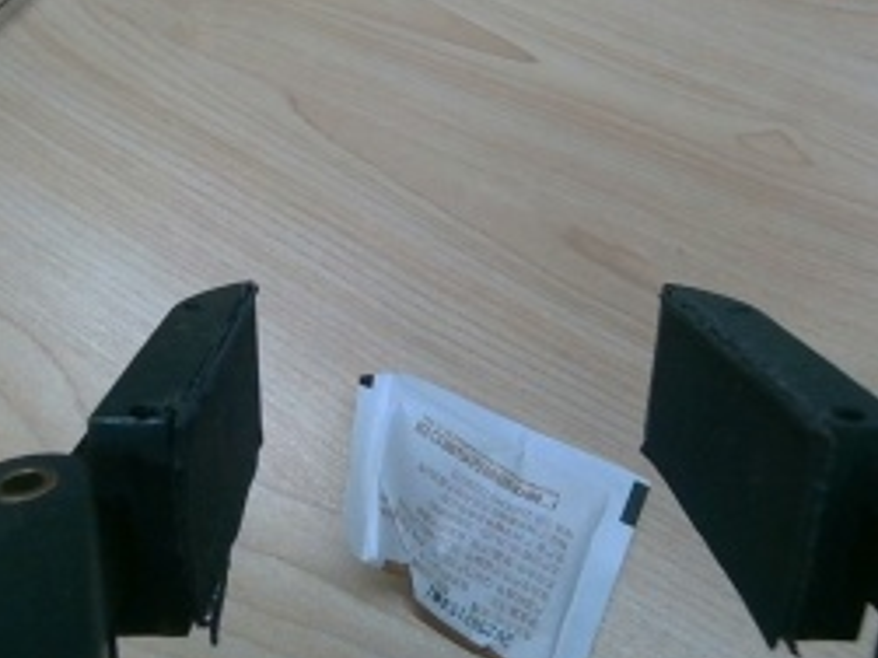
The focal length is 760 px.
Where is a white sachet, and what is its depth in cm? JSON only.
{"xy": [491, 509], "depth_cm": 16.2}
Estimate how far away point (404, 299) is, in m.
0.19
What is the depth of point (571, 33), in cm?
23.8
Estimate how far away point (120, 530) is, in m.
0.07
